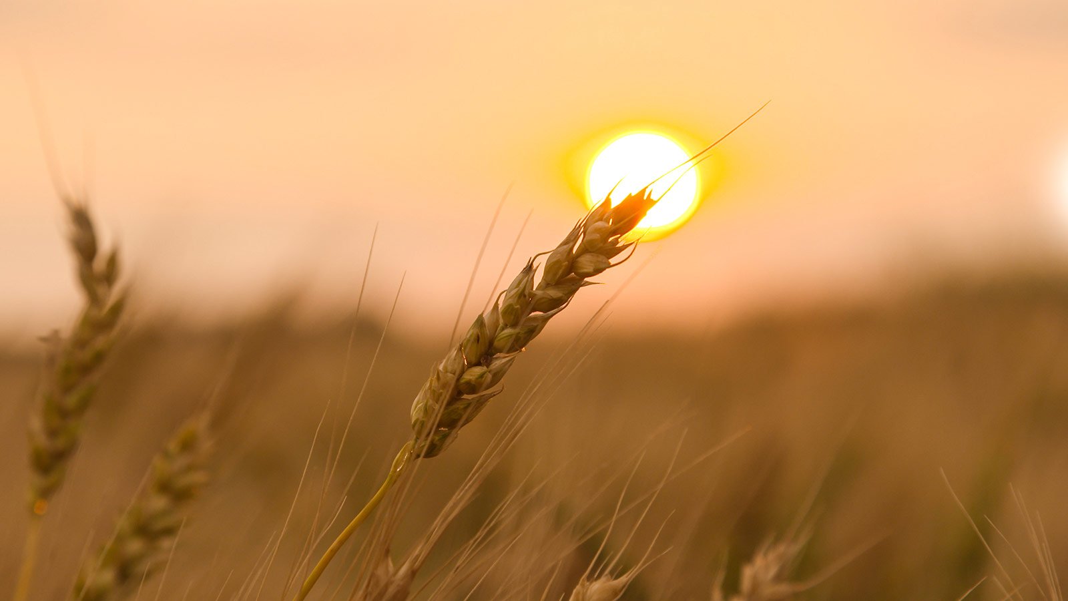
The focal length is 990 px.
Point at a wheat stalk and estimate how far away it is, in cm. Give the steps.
Position in the image: (507, 334)
Edge pixels: (294, 599), (755, 111)
Size in the image = √((755 − 294)² + (599 − 111)²) = 671 px
True size ≈ 16.0 cm
Depth = focal length × true size / size in the image = 990 × 16.0 / 671 = 23.6 cm
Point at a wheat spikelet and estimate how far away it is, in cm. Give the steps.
Position in the image: (75, 362)
Edge pixels: (41, 513), (88, 212)
Size in the image = √((88 − 41)² + (513 − 212)²) = 305 px
True size ≈ 9.5 cm
Depth = focal length × true size / size in the image = 990 × 9.5 / 305 = 30.8 cm
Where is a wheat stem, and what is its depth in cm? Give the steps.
Position in the image: (357, 520)
Edge pixels: (295, 599), (412, 441)
Size in the image = √((412 − 295)² + (599 − 441)²) = 197 px
True size ≈ 4.4 cm
Depth = focal length × true size / size in the image = 990 × 4.4 / 197 = 22.1 cm
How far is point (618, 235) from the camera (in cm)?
23.8
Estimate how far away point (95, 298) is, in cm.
31.0
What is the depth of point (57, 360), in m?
0.306
